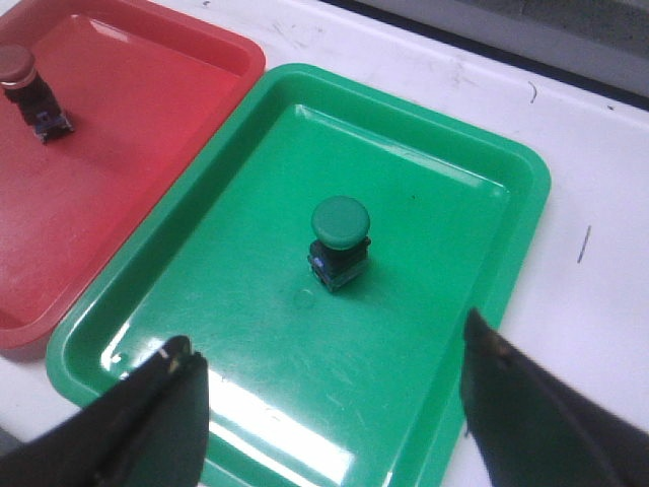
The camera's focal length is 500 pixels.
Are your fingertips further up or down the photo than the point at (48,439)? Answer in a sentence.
In the photo, the fingertips appear further up.
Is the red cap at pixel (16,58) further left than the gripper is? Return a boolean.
true
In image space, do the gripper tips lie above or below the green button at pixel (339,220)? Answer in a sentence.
The gripper tips appear below the green button at pixel (339,220) in the picture.
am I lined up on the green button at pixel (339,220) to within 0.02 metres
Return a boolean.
false
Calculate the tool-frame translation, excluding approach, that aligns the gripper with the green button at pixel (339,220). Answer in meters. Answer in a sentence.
Aligning the claw with the green button at pixel (339,220) in gripper coordinates takes 0.007 metres right and 0.033 metres down.
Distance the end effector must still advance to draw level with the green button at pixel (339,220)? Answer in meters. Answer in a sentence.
The axial distance from the jaws to the green button at pixel (339,220) is 0.199 metres.
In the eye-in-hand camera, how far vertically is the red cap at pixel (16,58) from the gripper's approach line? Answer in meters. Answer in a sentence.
For the arm to point straight at the red cap at pixel (16,58), its up/down shift in the gripper's own frame is 0.060 metres up.
